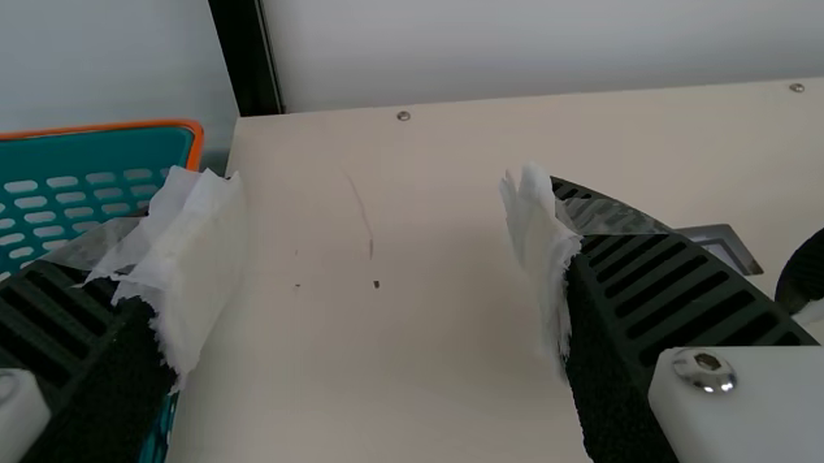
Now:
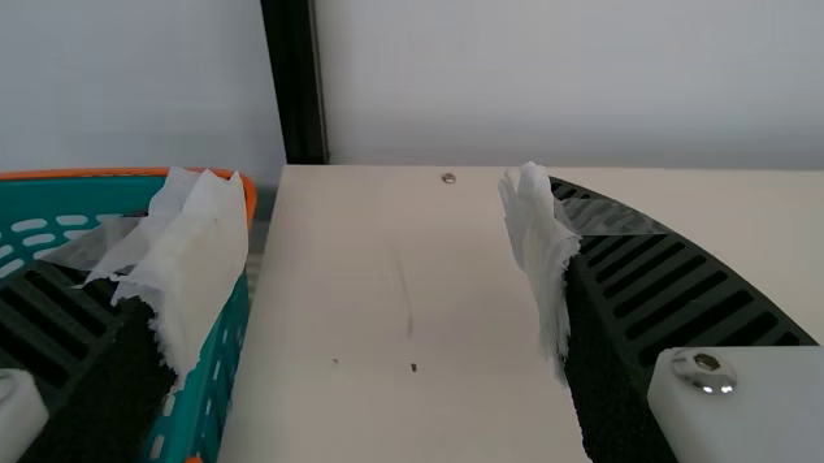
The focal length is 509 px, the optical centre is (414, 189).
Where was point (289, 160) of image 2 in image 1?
[242, 112]
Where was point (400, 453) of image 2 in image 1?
[367, 362]
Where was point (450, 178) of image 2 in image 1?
[406, 115]
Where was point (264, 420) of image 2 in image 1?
[227, 347]
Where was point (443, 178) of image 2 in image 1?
[400, 116]
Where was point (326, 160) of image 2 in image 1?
[281, 108]
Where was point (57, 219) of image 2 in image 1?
[3, 185]
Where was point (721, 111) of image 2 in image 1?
[666, 27]
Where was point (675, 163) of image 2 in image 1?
[627, 86]
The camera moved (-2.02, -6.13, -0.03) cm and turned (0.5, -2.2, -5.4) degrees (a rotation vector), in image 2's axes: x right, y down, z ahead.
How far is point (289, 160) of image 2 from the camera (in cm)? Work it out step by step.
Match in image 1: (242, 112)
Lens distortion: small
Corrected for the turn = (242, 112) rotated by (-0.5, 2.2, 5.4) degrees = (271, 103)
Disparity in y = 103 − 160 = -57 px
Pixels from centre = 103 − 189 = -86 px
Depth = (focal length × move down − pixels from centre × move ahead) / disparity = (509 × (-6.13) − (-86) × (-0.03)) / (-57) = (-3120.17 − 2.58) / (-57) = -3122.75 / (-57) = 54.8 cm
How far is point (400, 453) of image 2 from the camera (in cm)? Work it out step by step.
Match in image 1: (367, 362)
Lens distortion: small
Corrected for the turn = (367, 362) rotated by (-0.5, 2.2, 5.4) degrees = (370, 362)
Disparity in y = 362 − 453 = -91 px
Pixels from centre = 362 − 189 = 173 px
Depth = (focal length × move down − pixels from centre × move ahead) / disparity = (509 × (-6.13) − 173 × (-0.03)) / (-91) = (-3120.17 − (-5.19)) / (-91) = -3114.98 / (-91) = 34.2 cm
